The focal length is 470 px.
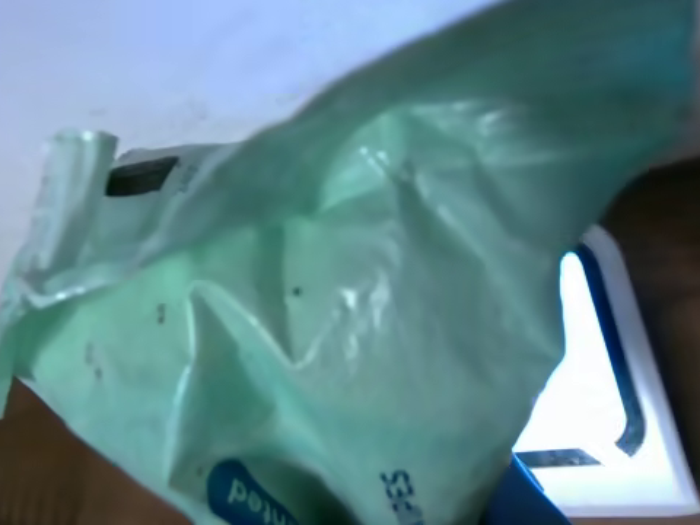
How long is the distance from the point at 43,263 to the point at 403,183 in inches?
2.96

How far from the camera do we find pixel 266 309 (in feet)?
0.276

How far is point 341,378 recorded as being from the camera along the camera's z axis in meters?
0.079

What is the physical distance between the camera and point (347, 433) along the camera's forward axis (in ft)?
0.260

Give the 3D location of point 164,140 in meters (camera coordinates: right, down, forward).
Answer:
(-0.093, -0.061, 0.245)

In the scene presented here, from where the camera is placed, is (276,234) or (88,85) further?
(88,85)

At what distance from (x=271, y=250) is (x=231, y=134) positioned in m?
0.161

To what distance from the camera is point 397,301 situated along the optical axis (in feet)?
0.252

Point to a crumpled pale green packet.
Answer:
[350, 321]

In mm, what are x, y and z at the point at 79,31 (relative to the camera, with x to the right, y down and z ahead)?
(-100, -86, 182)

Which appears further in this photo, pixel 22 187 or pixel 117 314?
pixel 22 187

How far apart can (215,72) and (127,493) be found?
0.393 metres

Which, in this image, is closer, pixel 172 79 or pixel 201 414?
pixel 201 414

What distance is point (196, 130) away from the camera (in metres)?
0.233

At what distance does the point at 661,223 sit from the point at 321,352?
22.6cm

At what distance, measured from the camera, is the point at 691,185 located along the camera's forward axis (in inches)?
8.92

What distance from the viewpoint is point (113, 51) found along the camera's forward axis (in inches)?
7.48

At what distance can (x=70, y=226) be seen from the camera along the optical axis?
10.1 cm
